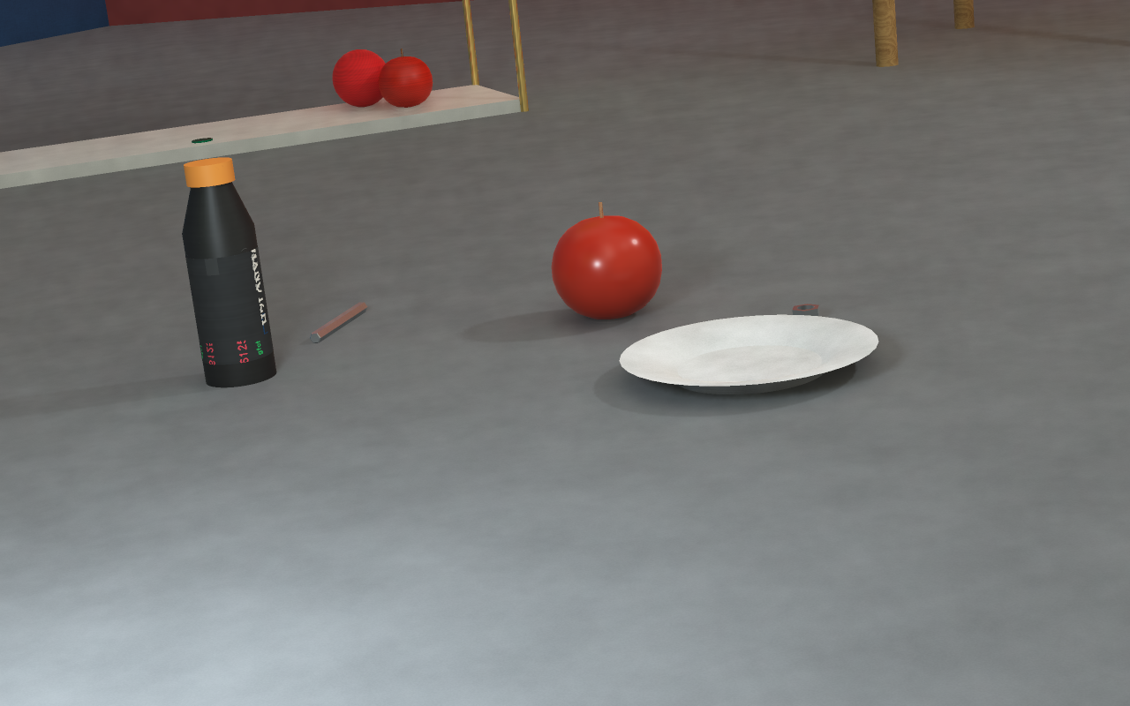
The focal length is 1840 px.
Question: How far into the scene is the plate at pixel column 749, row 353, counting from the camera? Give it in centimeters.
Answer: about 109.3 cm

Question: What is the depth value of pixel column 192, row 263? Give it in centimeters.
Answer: about 114.4 cm

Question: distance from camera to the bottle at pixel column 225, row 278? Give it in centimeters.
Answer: about 114.0 cm

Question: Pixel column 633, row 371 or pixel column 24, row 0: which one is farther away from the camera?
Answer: pixel column 24, row 0

